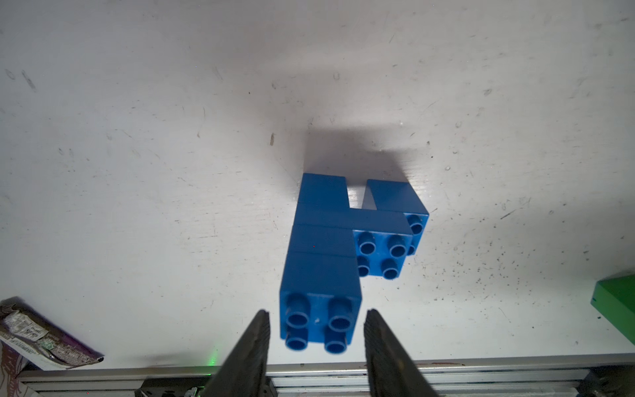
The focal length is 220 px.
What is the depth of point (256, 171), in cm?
16.5
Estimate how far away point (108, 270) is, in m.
0.225
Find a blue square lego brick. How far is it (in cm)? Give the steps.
Position in the image: (320, 290)
Edges: (280, 299), (360, 306)
Span in pixels = sqrt((360 - 280)^2 + (306 - 299)^2) = 80 px
Real span ≈ 3.0 cm
Distance from the camera = focal length * real span / span in pixels = 220 * 3.0 / 80 = 8.2 cm
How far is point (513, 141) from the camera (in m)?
0.147
